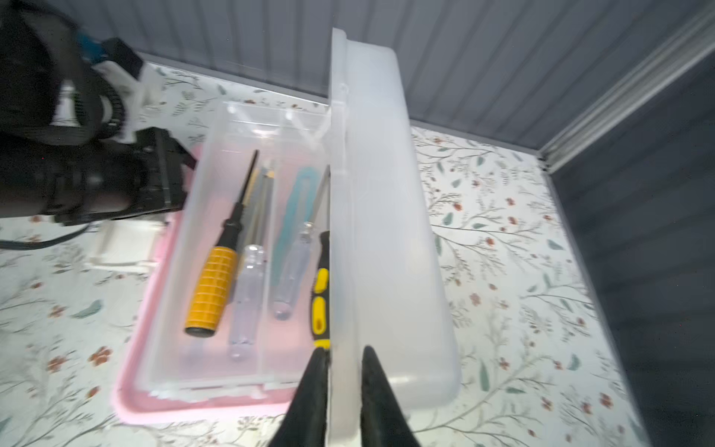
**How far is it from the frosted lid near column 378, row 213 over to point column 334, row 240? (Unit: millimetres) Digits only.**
38

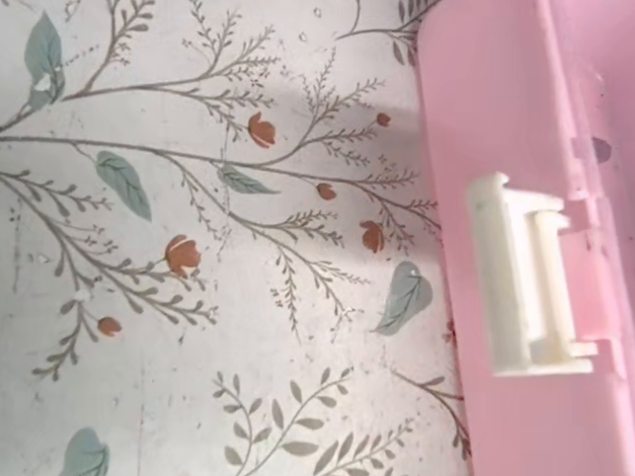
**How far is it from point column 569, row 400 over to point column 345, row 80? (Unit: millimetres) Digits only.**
134

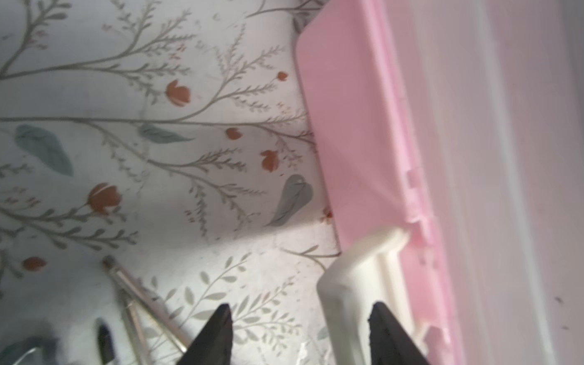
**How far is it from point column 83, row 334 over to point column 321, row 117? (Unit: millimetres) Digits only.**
139

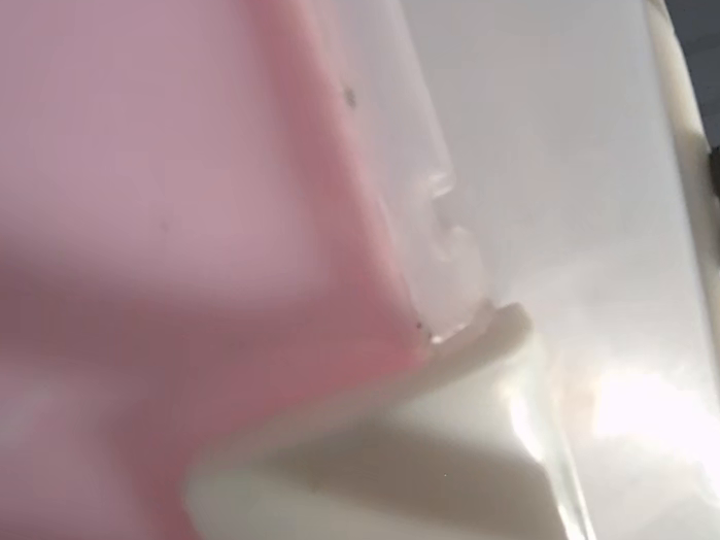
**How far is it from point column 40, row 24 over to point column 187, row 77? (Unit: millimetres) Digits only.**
15

